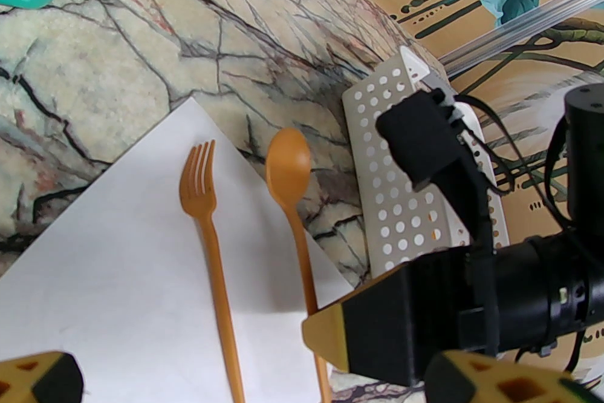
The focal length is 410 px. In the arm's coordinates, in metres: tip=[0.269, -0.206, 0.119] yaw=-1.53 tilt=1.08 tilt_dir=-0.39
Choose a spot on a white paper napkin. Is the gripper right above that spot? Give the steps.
White paper napkin: at (116, 308)
Spot straight below the gripper: (92, 358)
Gap right in the image ≈ 0.011 m
Gap up in the image ≈ 0.027 m
Image right, in the arm's axes = (cos(yaw), sin(yaw)) = (cos(-1.53), sin(-1.53)) = (0.041, -0.999)
Image up, in the arm's axes = (-sin(yaw), cos(yaw)) = (0.999, 0.041)
Move = gap right × image right + gap up × image up = 0.011 × (0.041, -0.999) + 0.027 × (0.999, 0.041) = (0.027, -0.010) m
New position = tip + move = (0.269, -0.206) + (0.027, -0.010) = (0.296, -0.216) m
Length of the move = √(0.027² + (-0.010)²) = 0.029 m
Lined up (within 0.02 m)? 0.029 ≥ 0.02, so no
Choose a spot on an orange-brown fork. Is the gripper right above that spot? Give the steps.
Orange-brown fork: at (207, 223)
Spot straight below the gripper: (92, 358)
Gap right in the image ≈ 0.057 m
Gap up in the image ≈ 0.079 m
Image right, in the arm's axes = (cos(yaw), sin(yaw)) = (cos(-1.53), sin(-1.53)) = (0.041, -0.999)
Image up, in the arm's axes = (-sin(yaw), cos(yaw)) = (0.999, 0.041)
Move = gap right × image right + gap up × image up = 0.057 × (0.041, -0.999) + 0.079 × (0.999, 0.041) = (0.081, -0.054) m
New position = tip + move = (0.269, -0.206) + (0.081, -0.054) = (0.350, -0.260) m
Length of the move = √(0.081² + (-0.054)²) = 0.097 m
Lined up (within 0.02 m)? 0.097 ≥ 0.02, so no
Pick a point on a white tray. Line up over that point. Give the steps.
White tray: at (400, 197)
Spot straight below the gripper: (92, 358)
Gap right in the image ≈ 0.219 m
Gap up in the image ≈ 0.126 m
Image right, in the arm's axes = (cos(yaw), sin(yaw)) = (cos(-1.53), sin(-1.53)) = (0.041, -0.999)
Image up, in the arm's axes = (-sin(yaw), cos(yaw)) = (0.999, 0.041)
Move = gap right × image right + gap up × image up = 0.219 × (0.041, -0.999) + 0.126 × (0.999, 0.041) = (0.135, -0.214) m
New position = tip + move = (0.269, -0.206) + (0.135, -0.214) = (0.404, -0.420) m
Length of the move = √(0.135² + (-0.214)²) = 0.253 m
Lined up before the move (within 0.02 m)? 0.253 ≥ 0.02, so no
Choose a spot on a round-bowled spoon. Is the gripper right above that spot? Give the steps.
Round-bowled spoon: at (286, 166)
Spot straight below the gripper: (92, 358)
Gap right in the image ≈ 0.078 m
Gap up in the image ≈ 0.104 m
Image right, in the arm's axes = (cos(yaw), sin(yaw)) = (cos(-1.53), sin(-1.53)) = (0.041, -0.999)
Image up, in the arm's axes = (-sin(yaw), cos(yaw)) = (0.999, 0.041)
Move = gap right × image right + gap up × image up = 0.078 × (0.041, -0.999) + 0.104 × (0.999, 0.041) = (0.107, -0.074) m
New position = tip + move = (0.269, -0.206) + (0.107, -0.074) = (0.376, -0.280) m
Length of the move = √(0.107² + (-0.074)²) = 0.130 m
Lined up (within 0.02 m)? 0.130 ≥ 0.02, so no
